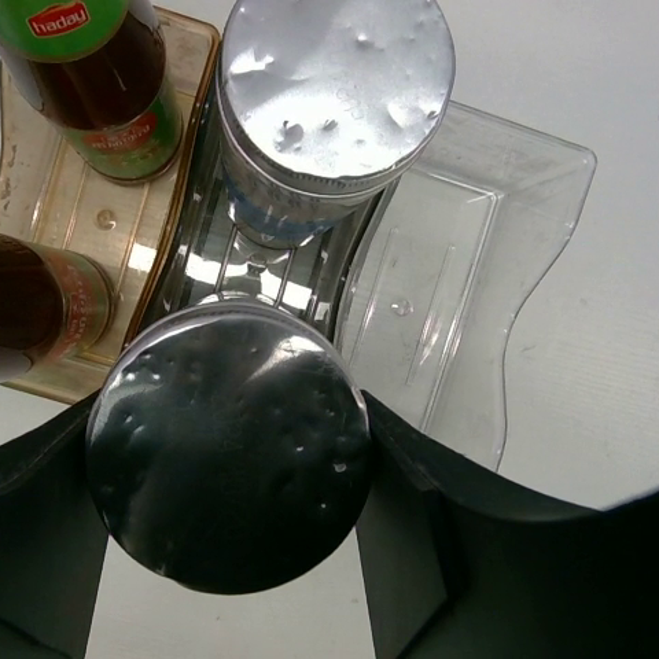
[INFO] distance from camera to the green label near (47, 30): 0.13 m
[INFO] distance from camera to the silver-lidded jar near (334, 89): 0.13 m
[INFO] the green label near (47, 30) left or right of hand: left
[INFO] L/R of the silver-lidded jar near (334, 89) w.r.t. gripper: right
